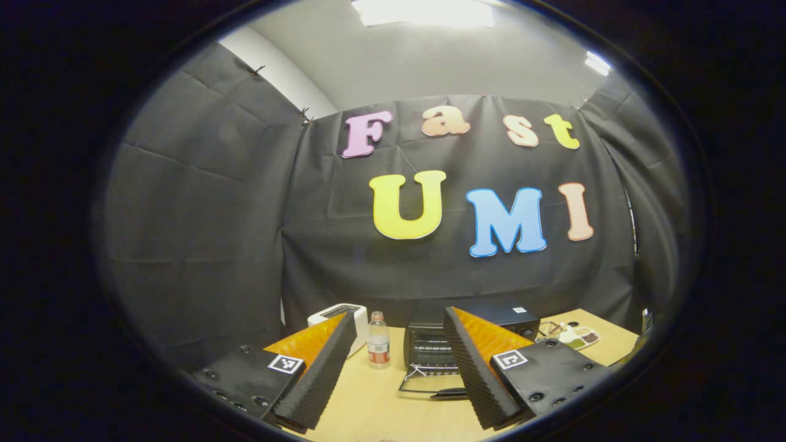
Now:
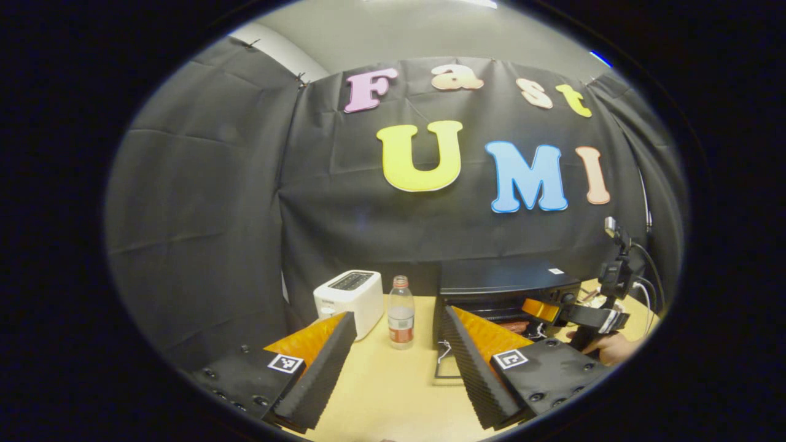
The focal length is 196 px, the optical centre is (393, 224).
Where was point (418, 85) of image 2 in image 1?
[409, 131]
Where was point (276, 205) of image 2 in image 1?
[279, 242]
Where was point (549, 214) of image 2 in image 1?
[527, 255]
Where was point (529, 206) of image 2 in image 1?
[507, 249]
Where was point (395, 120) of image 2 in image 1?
[386, 168]
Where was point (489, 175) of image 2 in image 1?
[468, 223]
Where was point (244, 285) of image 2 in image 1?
[246, 307]
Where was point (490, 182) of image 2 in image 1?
[470, 229]
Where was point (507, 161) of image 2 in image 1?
[486, 208]
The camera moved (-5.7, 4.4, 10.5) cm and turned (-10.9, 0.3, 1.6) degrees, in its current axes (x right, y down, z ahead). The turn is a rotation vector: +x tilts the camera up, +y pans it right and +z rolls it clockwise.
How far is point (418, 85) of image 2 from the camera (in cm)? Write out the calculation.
In image 1: (409, 131)
Lens distortion: too large to triangulate
Depth by eye ≈ 74.9 cm
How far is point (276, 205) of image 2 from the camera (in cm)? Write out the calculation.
In image 1: (279, 242)
Lens distortion: too large to triangulate
Depth by eye ≈ 78.7 cm
